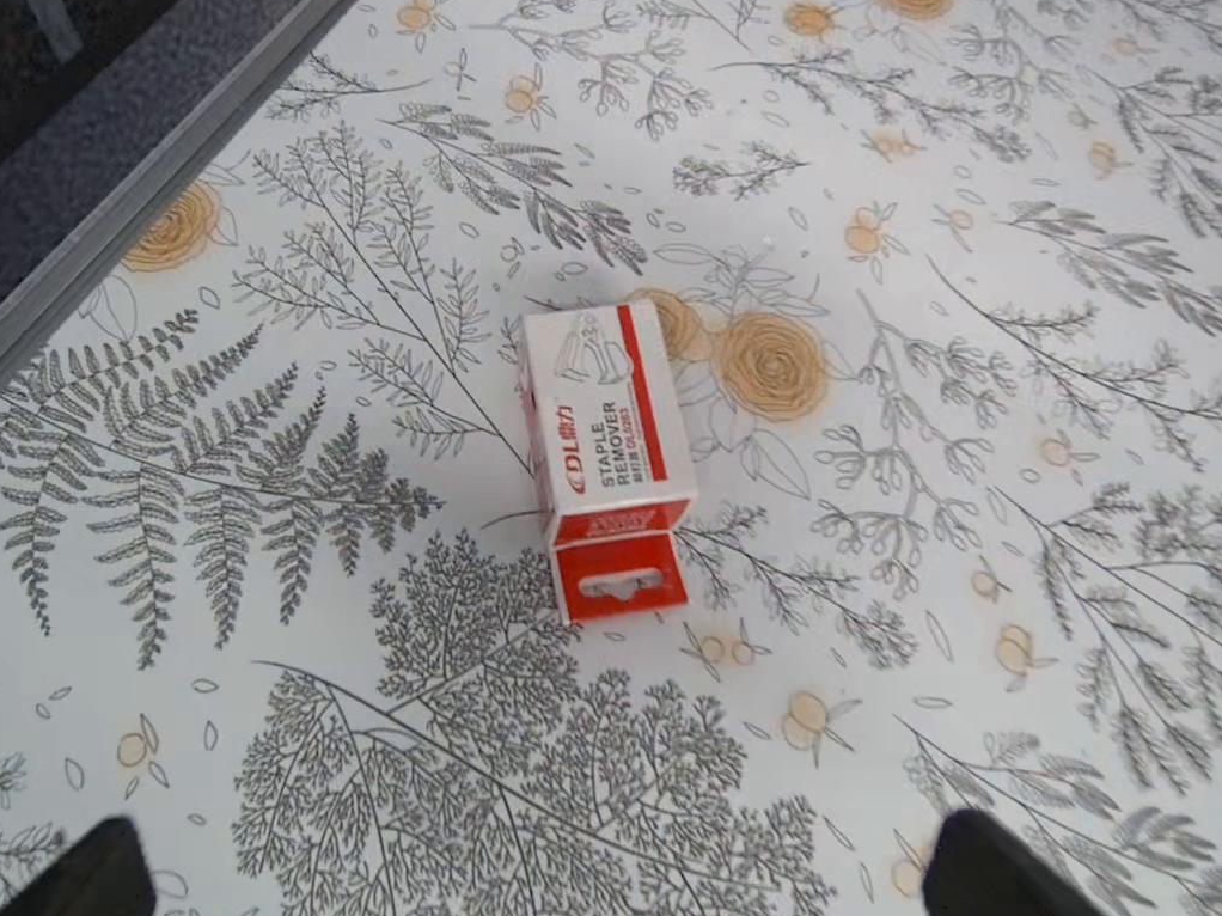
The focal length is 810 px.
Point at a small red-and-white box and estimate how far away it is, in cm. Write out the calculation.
Location: (594, 374)
Edges: (535, 471), (687, 446)
Span in the image = √((687 - 535)² + (471 - 446)²) = 154 px
True span ≈ 4.3 cm
Depth = focal length × true span / span in the image = 810 × 4.3 / 154 = 22.6 cm
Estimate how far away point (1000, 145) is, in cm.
32.5
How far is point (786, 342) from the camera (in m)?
0.279
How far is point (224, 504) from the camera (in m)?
0.238
